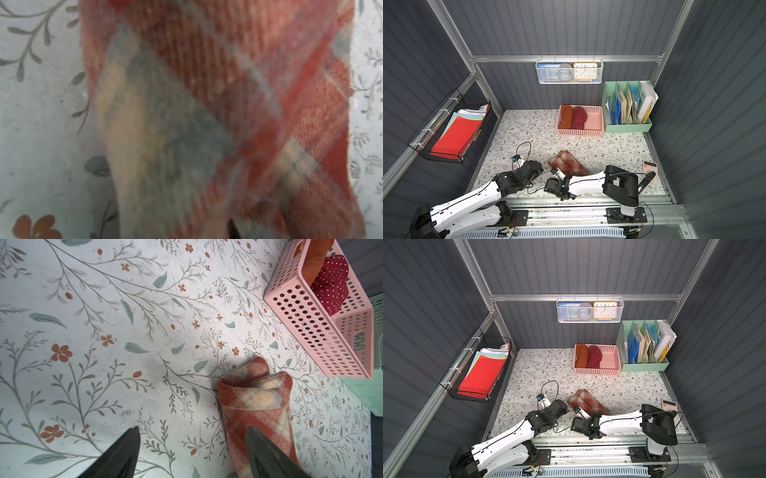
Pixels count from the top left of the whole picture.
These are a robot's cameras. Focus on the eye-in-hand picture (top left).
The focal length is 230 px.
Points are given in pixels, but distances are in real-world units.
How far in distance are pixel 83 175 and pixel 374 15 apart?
0.877 feet

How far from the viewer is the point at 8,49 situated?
8.7cm

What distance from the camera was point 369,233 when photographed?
204 millimetres

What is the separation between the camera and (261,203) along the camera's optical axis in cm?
11.3

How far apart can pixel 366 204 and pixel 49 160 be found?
0.238m

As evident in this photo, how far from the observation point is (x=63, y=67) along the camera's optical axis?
0.315 ft

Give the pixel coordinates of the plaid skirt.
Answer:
(217, 50)

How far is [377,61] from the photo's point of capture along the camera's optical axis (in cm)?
20.5

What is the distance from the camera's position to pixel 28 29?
0.089m

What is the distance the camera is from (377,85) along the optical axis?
0.673 feet

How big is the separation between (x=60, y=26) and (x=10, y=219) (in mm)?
76

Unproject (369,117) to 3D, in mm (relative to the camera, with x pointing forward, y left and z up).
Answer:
(199, -156, 3)

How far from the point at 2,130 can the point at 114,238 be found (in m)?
0.059

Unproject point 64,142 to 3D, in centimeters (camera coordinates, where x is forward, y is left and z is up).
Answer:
(9.8, 5.4, -0.9)

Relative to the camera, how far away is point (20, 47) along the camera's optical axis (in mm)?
89
